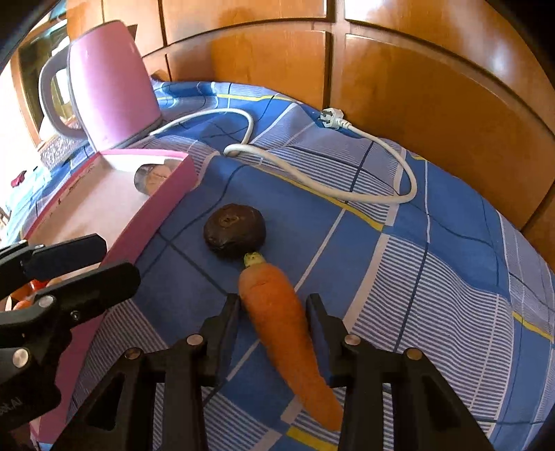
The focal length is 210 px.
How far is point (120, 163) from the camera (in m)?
0.205
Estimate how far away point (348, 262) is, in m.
0.139
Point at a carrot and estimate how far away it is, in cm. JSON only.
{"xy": [278, 312], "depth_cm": 10.0}
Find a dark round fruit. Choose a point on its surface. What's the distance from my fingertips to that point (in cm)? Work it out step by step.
Where the fingertips would meet: pixel (274, 301), depth ≈ 12.9 cm
Dark round fruit: pixel (235, 230), depth ≈ 13.5 cm
Forward = object depth − fingertip depth = 13.5 − 12.9 = 0.6 cm
Right of the fingertips ≈ -2.5 cm
Down from the fingertips ≈ -4.4 cm
Total distance = √(forward² + right² + down²) = √(0.6² + (-2.5)² + (-4.4)²) = 5.1 cm
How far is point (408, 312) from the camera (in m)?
0.116
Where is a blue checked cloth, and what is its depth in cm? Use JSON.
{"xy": [416, 264], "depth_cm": 13.4}
